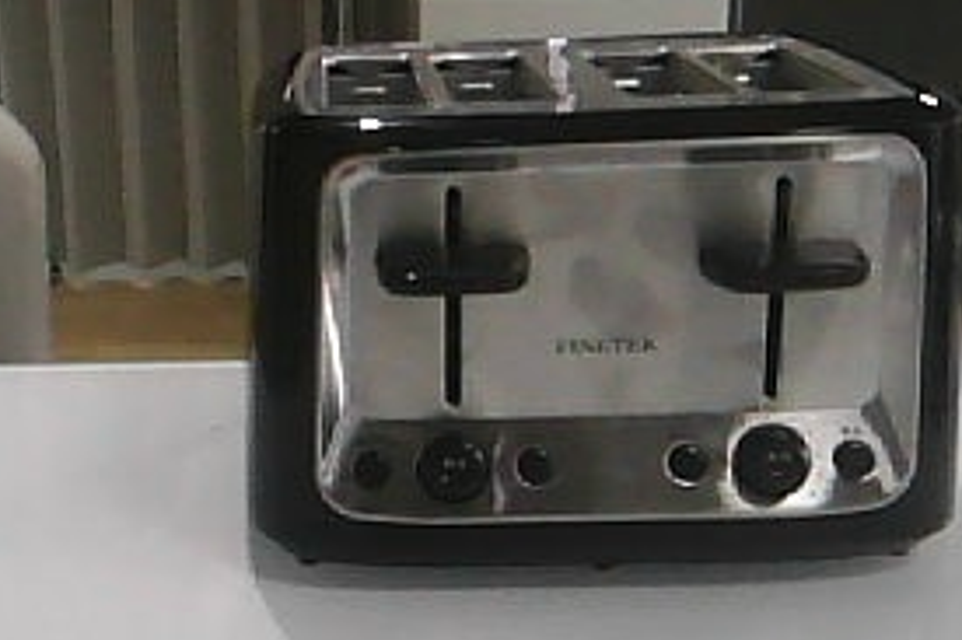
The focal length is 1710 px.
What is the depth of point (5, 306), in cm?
163.3
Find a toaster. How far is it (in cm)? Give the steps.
Pixel: (603, 299)
Edge pixels: (253, 299), (956, 299)
Size in pixels = 956 - 253 = 703 px
True size ~ 24.9 cm
Distance = focal length * true size / size in pixels = 1710 * 24.9 / 703 = 60.6 cm
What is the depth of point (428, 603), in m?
0.625
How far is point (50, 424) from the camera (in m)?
0.836
